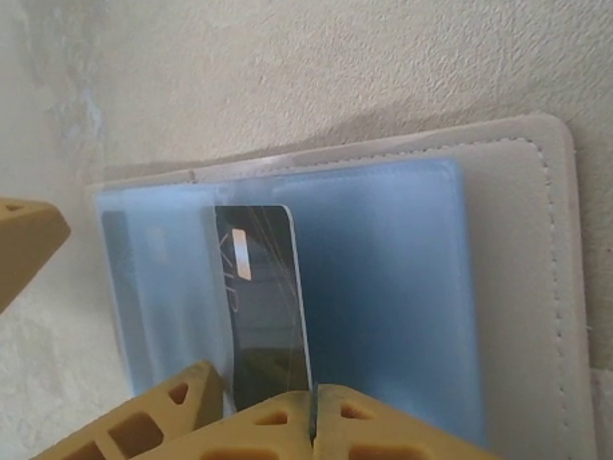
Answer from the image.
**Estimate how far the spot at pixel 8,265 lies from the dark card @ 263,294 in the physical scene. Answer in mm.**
127mm

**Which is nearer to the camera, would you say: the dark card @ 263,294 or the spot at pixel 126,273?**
the dark card @ 263,294

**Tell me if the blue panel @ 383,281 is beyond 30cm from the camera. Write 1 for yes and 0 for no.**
0

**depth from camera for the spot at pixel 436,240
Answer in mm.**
94mm

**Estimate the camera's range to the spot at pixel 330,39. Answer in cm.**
10.8cm

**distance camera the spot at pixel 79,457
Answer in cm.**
11.5cm

